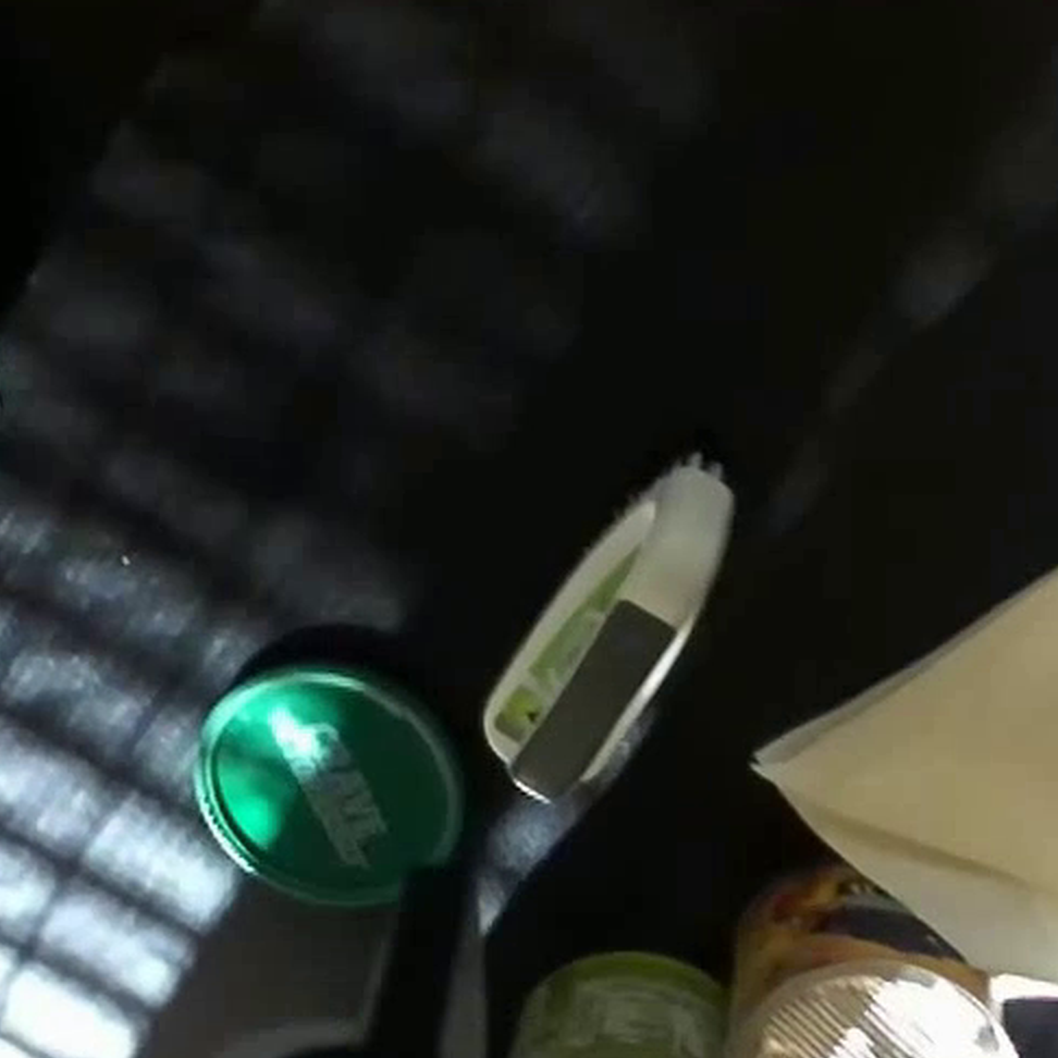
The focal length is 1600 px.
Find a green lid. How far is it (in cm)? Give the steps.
Location: (331, 778)
Endpoints: (197, 785), (460, 785)
Span in the image = 460 − 197 = 263 px
Physical span ≈ 8.6 cm
Depth = focal length × physical span / span in the image = 1600 × 8.6 / 263 = 52.3 cm
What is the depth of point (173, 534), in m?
0.484
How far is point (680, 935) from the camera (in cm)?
53.4
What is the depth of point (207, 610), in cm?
49.5
